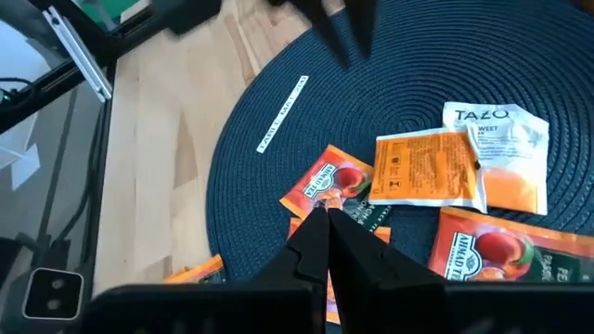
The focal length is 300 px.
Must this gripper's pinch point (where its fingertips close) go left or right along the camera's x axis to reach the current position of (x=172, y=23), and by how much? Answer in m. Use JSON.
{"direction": "left", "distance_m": 0.070}

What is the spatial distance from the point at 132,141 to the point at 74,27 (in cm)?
24.9

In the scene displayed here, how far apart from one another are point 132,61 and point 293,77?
0.33m

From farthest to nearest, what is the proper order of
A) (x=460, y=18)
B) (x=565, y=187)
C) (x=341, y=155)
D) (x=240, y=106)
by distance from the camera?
(x=240, y=106), (x=460, y=18), (x=341, y=155), (x=565, y=187)

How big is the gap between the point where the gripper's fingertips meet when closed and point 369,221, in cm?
10.6

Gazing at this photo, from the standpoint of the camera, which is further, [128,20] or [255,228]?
[128,20]

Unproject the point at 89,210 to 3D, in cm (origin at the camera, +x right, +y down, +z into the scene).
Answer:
(-24.8, 4.9, 34.7)

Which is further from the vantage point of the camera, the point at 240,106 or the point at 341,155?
the point at 240,106

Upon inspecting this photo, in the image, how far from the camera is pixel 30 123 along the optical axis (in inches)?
21.09

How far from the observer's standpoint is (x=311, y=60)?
32.1 cm

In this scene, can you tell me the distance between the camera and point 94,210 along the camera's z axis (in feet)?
1.13

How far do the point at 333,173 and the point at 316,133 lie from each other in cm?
5.0

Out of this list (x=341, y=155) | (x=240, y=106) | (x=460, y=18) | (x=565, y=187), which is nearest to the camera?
(x=565, y=187)

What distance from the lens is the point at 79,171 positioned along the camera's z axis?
397 mm

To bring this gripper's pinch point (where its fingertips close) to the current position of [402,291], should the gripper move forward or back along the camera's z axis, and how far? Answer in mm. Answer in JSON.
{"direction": "back", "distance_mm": 63}

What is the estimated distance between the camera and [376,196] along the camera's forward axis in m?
0.21

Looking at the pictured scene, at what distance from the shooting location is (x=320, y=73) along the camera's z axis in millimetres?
306

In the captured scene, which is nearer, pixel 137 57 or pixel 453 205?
pixel 453 205

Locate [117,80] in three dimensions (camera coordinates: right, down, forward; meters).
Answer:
(-0.299, -0.143, 0.484)

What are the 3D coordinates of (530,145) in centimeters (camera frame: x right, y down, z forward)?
(14.7, -1.5, 19.0)

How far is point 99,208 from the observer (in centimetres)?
34.2

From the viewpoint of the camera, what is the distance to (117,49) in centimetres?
51.2

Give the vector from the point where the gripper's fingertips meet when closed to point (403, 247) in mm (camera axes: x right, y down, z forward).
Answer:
(56, 33, 86)

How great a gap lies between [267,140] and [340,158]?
80 mm

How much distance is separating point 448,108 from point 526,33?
0.09m

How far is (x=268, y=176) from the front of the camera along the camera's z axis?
26.8 cm

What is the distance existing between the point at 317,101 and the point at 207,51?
22.0 centimetres
